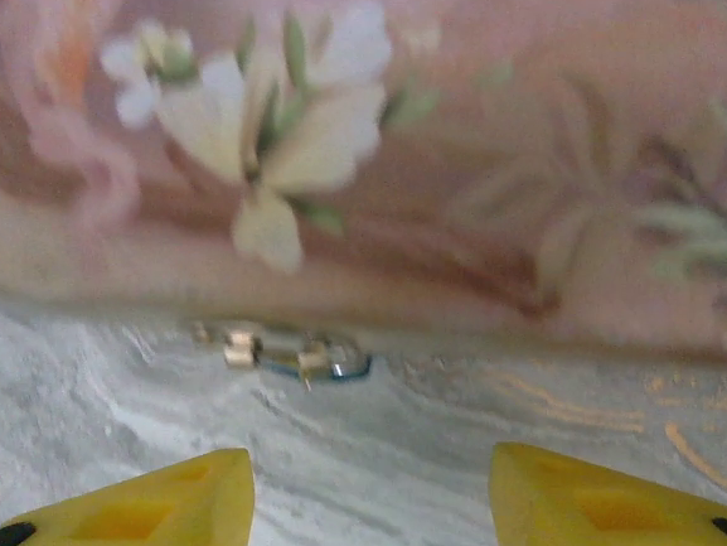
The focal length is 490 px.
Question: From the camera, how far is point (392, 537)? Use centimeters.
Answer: approximately 12.8cm

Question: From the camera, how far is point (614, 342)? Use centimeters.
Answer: approximately 4.9cm

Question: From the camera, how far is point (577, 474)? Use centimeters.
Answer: approximately 7.6cm

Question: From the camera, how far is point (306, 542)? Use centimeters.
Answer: approximately 13.1cm

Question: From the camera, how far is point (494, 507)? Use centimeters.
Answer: approximately 9.2cm

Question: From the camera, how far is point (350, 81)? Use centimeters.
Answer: approximately 5.6cm

